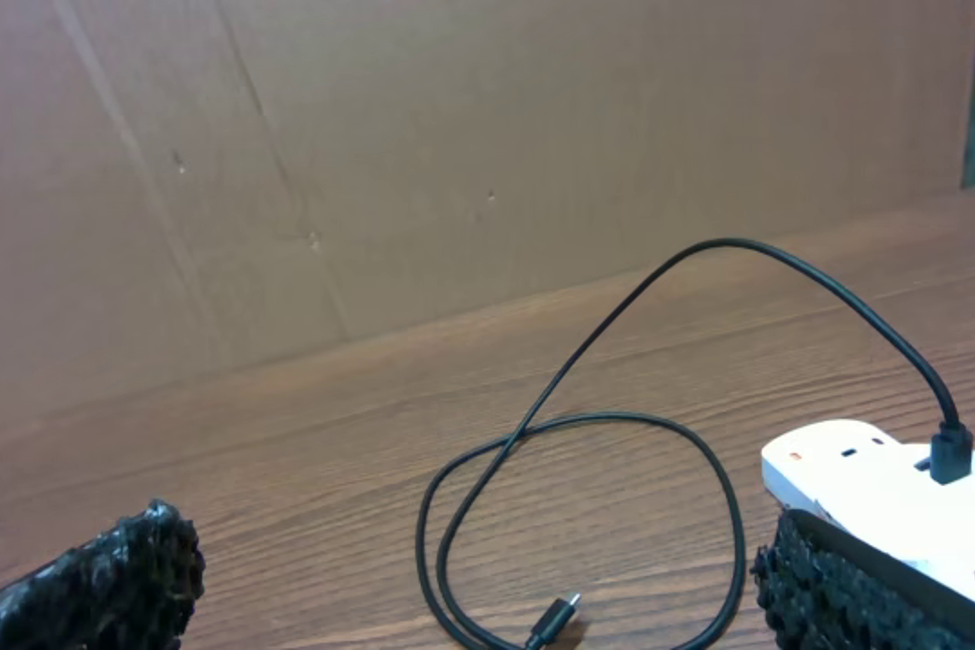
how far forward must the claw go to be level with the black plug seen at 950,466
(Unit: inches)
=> Something like 4.5 in.
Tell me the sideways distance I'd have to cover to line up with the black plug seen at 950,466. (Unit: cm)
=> Maybe 18.2 cm right.
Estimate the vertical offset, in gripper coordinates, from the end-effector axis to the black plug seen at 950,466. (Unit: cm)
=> Move 7.6 cm down.
